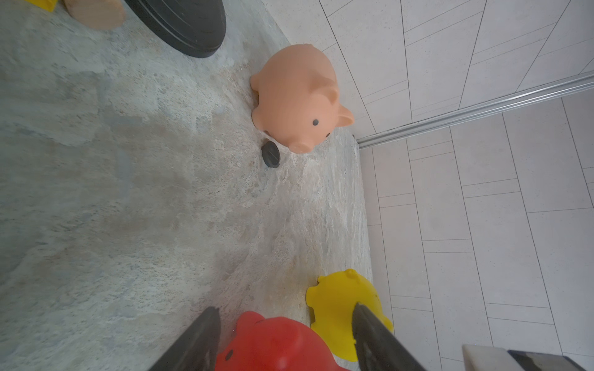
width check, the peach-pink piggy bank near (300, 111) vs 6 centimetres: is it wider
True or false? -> true
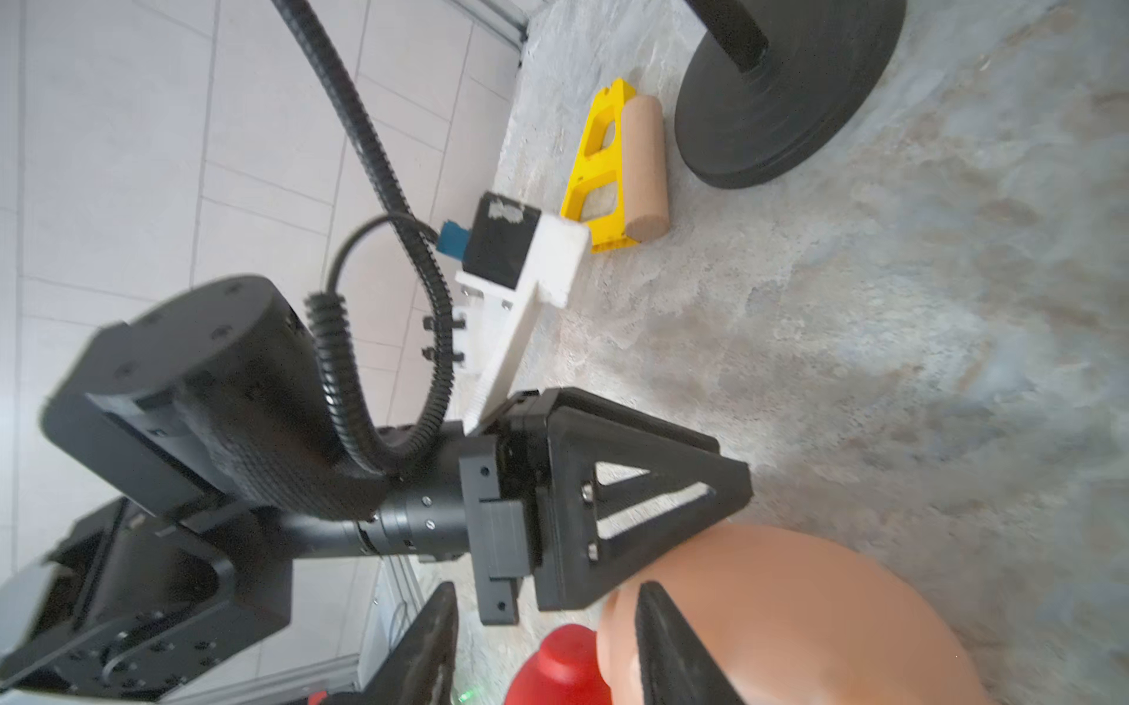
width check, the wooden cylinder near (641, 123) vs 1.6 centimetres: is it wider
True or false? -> true
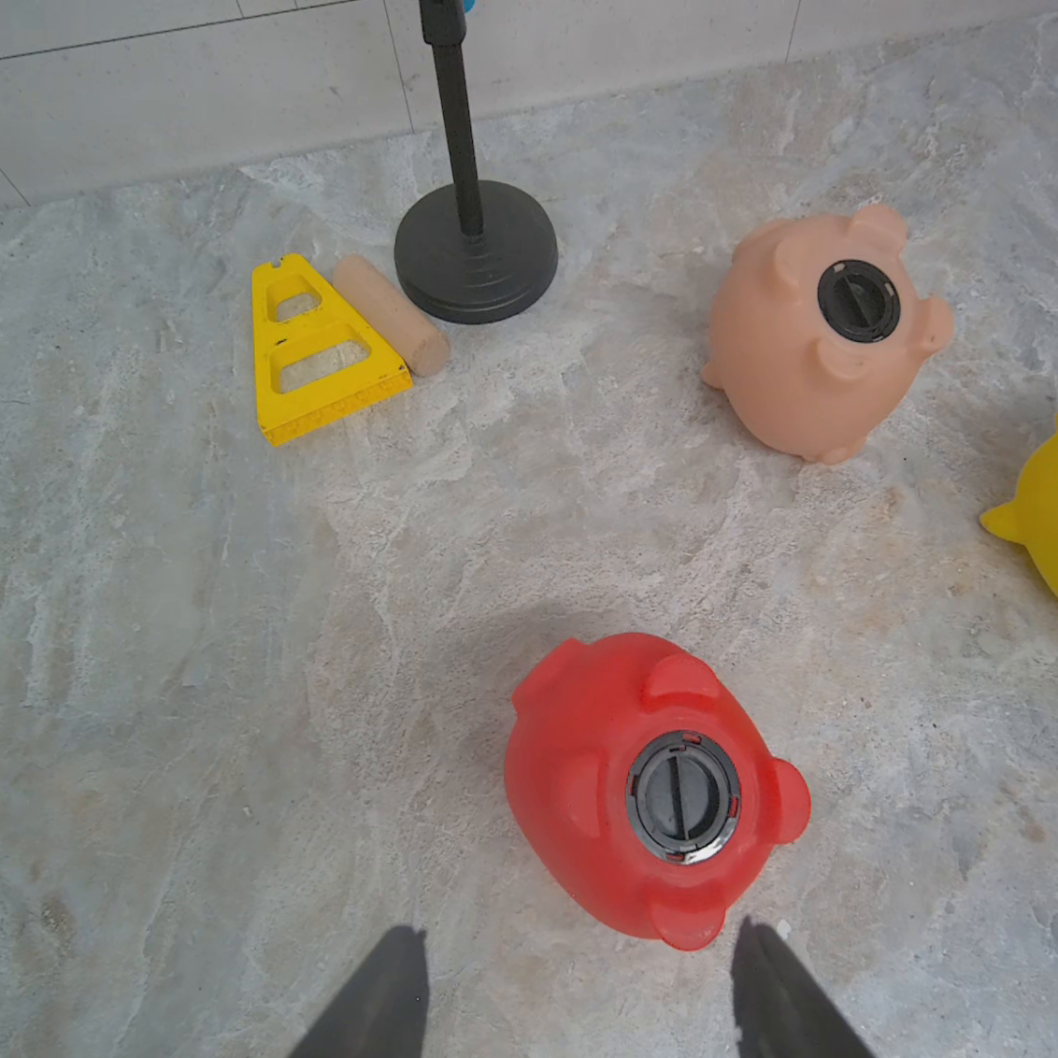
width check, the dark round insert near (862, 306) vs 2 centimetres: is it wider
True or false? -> true
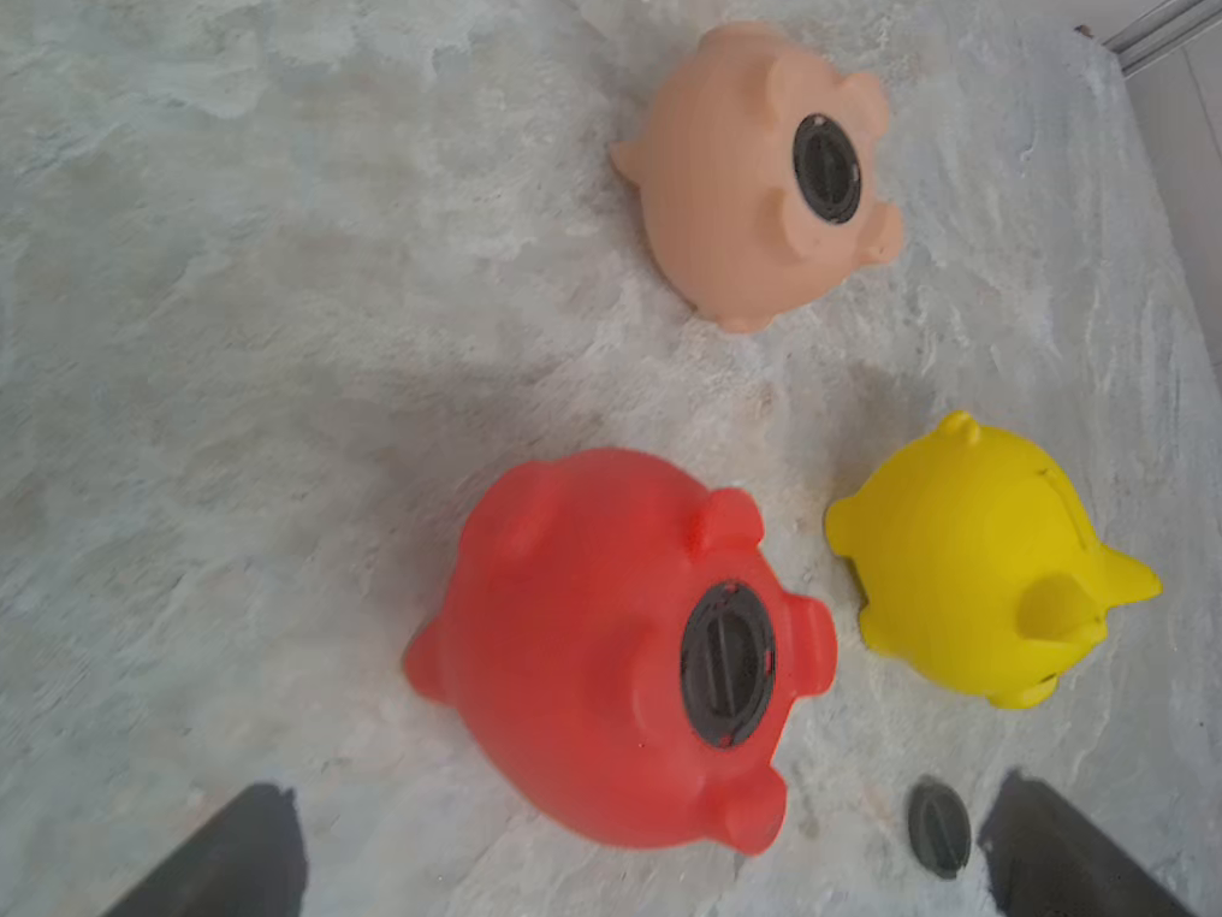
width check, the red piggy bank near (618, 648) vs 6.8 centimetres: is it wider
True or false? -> true
